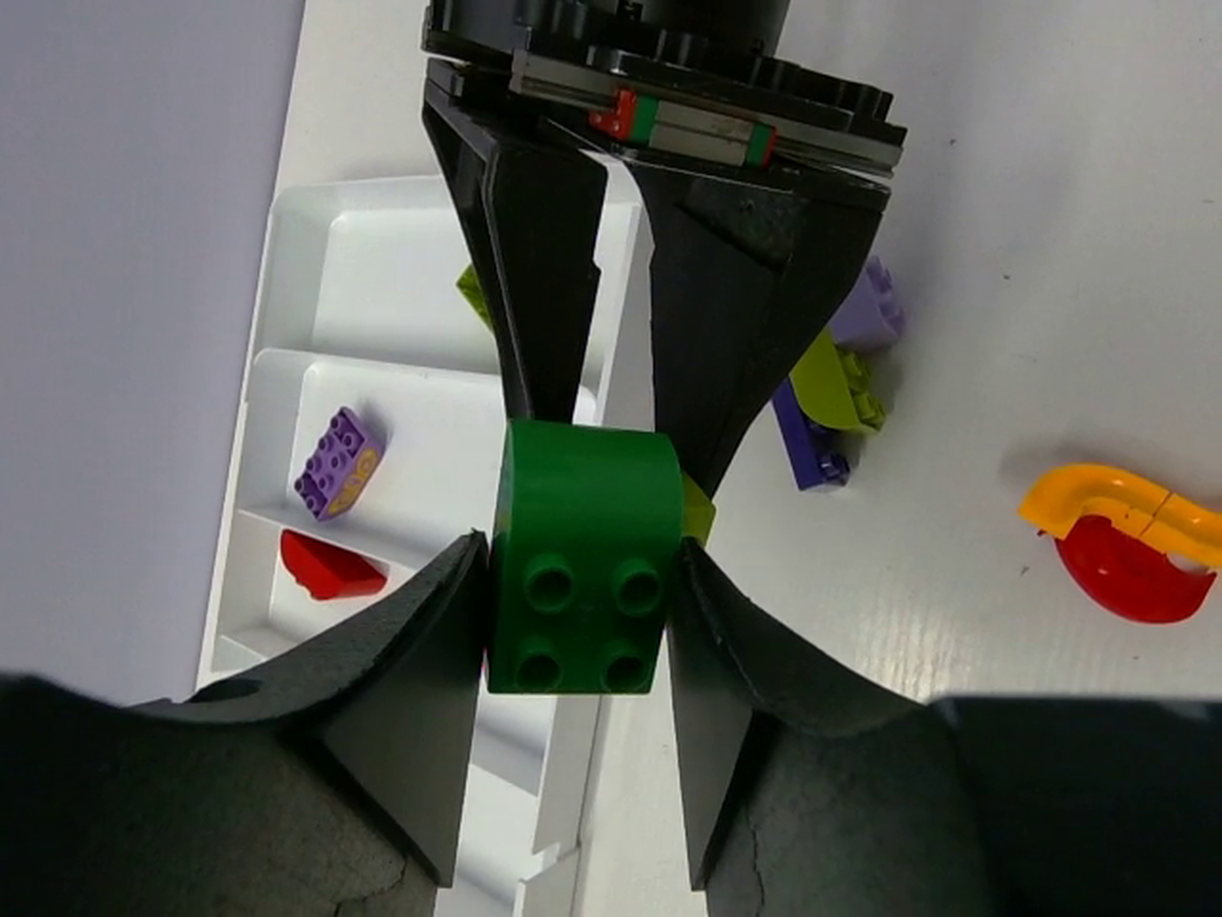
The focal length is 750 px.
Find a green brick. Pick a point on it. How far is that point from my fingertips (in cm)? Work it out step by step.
Where the fingertips would meet: pixel (578, 552), depth ≈ 14.9 cm
Green brick: pixel (587, 533), depth ≈ 12.7 cm
Ahead = object depth - fingertip depth = 12.7 - 14.9 = -2.2 cm
Right of the fingertips ≈ 0.2 cm
Down from the fingertips ≈ -0.6 cm
Distance = √(ahead² + right² + down²) = √((-2.2)² + 0.2² + (-0.6)²) = 2.3 cm
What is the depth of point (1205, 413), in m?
0.24
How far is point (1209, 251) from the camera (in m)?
0.24
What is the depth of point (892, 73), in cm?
30.0
